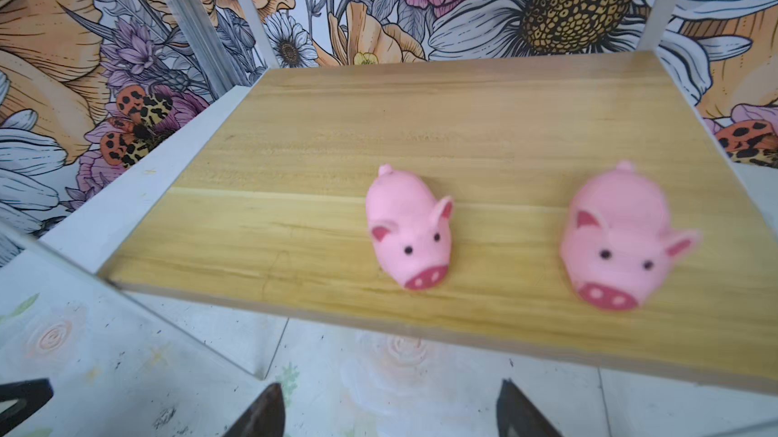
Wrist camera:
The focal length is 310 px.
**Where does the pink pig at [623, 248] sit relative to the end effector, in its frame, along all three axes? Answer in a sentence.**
7.3 cm to the right, 3.9 cm up and 1.9 cm forward to get there.

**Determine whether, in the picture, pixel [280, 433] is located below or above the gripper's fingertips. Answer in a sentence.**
Pixel [280, 433] appears below the gripper's fingertips in the picture.

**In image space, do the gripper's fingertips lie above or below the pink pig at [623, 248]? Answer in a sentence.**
The gripper's fingertips appear below the pink pig at [623, 248] in the image.

